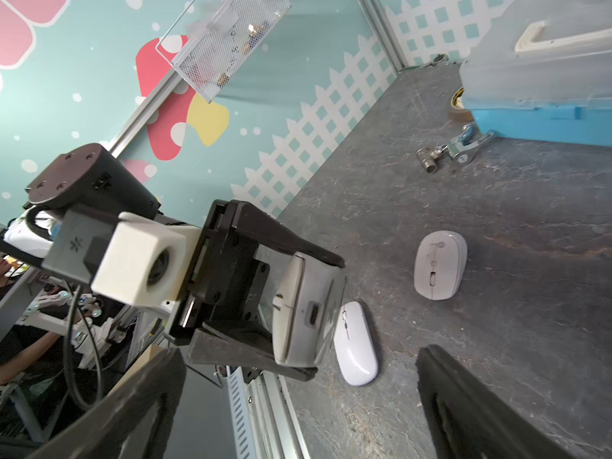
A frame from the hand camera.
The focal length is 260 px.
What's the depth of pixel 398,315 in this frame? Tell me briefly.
37.9 centimetres from the camera.
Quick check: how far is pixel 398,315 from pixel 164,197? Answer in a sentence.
I get 62.9 centimetres.
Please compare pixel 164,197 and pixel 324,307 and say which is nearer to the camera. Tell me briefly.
Pixel 324,307, by the look of it.
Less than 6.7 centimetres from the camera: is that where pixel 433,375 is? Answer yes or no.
No.
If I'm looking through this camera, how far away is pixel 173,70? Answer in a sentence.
It's about 56.1 centimetres away.
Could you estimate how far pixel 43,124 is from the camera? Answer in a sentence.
Pixel 43,124 sits about 53.1 centimetres away.
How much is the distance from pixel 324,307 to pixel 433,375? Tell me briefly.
About 6.3 centimetres.
